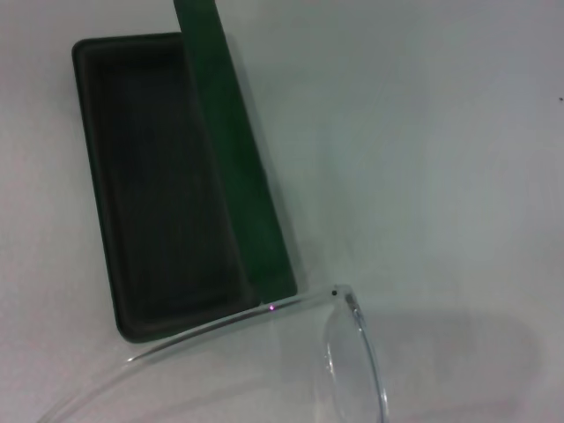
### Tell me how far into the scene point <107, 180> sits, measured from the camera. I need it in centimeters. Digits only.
26.5

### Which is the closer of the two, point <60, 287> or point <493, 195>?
point <60, 287>

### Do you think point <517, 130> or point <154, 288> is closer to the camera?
point <154, 288>

